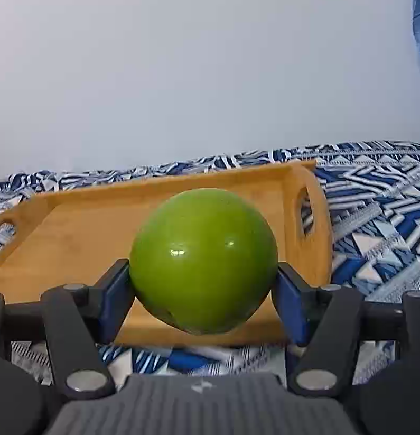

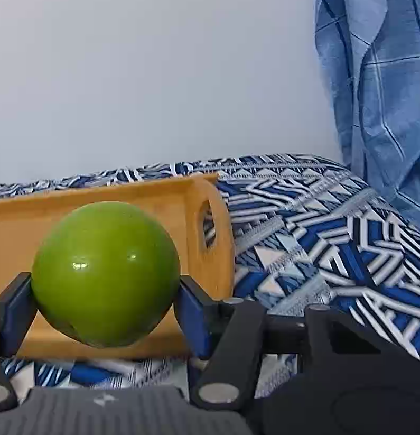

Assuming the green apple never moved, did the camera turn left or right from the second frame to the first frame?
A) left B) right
A)
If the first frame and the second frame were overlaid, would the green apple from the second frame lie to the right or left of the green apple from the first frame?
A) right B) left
B)
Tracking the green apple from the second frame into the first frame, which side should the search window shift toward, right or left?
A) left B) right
B)
